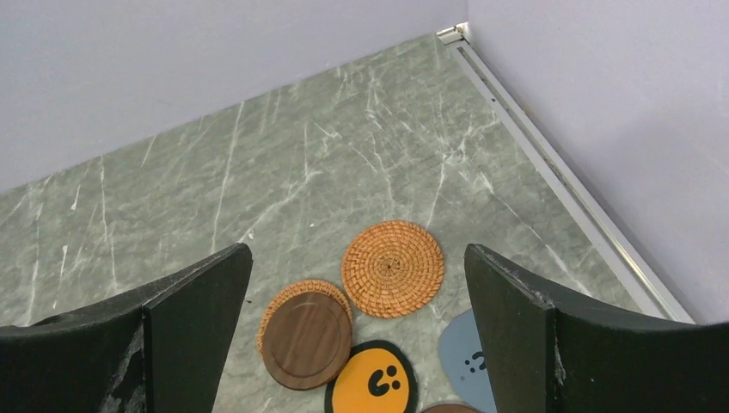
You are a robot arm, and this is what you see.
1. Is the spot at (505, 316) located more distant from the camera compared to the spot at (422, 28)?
Nope
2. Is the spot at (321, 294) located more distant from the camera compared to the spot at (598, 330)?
Yep
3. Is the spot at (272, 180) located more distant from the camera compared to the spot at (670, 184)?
Yep
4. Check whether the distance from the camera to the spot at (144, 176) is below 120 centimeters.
Yep
